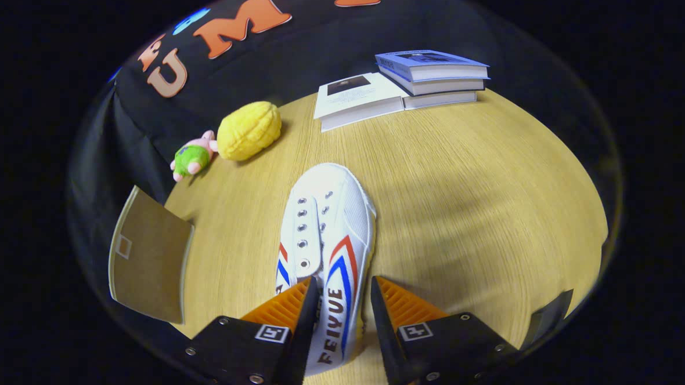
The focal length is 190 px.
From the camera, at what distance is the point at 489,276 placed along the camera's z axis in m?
0.115

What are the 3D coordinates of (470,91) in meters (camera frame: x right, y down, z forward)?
(0.236, -0.223, 0.245)

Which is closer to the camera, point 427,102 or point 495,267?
point 495,267

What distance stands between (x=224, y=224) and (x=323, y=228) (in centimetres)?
23.0

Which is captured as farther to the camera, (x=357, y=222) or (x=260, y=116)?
(x=260, y=116)

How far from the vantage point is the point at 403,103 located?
0.294 m

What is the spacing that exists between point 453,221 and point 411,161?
0.105 metres

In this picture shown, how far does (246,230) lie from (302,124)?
0.284 m

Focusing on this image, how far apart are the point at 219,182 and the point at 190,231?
0.506 feet

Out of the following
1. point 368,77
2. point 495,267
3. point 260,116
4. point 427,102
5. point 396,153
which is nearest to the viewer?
point 495,267

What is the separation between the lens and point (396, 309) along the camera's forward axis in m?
0.088

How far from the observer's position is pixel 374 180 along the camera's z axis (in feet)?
0.759

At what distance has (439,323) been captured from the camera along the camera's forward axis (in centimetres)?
6.0

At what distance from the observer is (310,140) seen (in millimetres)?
342

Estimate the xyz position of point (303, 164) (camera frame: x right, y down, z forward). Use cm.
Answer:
(-6.2, -5.3, 30.1)

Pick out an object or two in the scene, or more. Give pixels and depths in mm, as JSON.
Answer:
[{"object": "small pink-and-green plush toy", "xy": [190, 158], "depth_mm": 437}, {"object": "wooden table", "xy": [460, 178], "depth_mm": 190}, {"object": "white shoe", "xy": [328, 231], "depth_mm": 157}, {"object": "yellow lumpy toy", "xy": [250, 130], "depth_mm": 330}]

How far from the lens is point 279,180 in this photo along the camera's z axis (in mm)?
299

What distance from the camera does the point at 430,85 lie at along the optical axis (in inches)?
9.73
